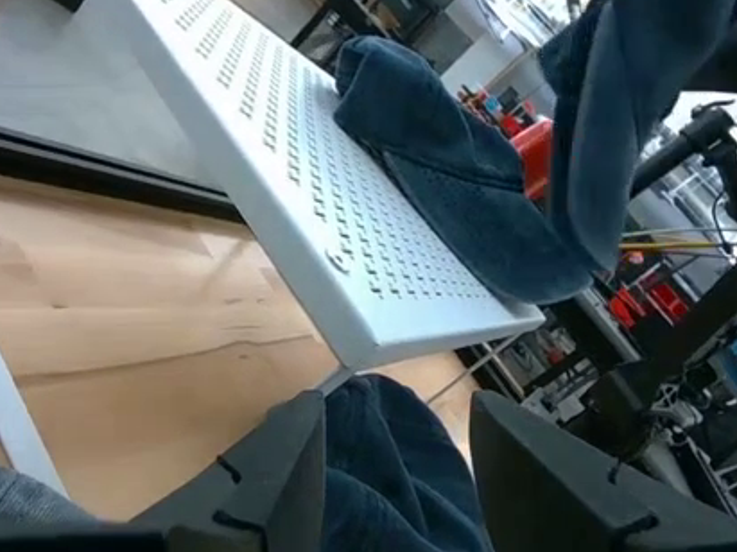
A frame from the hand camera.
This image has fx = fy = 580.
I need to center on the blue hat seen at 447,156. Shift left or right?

Right!

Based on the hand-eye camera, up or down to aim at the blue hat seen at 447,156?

That's a move up.

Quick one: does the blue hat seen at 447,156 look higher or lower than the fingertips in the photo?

The blue hat seen at 447,156 is higher in the photo.

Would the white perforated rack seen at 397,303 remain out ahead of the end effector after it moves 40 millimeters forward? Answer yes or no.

yes

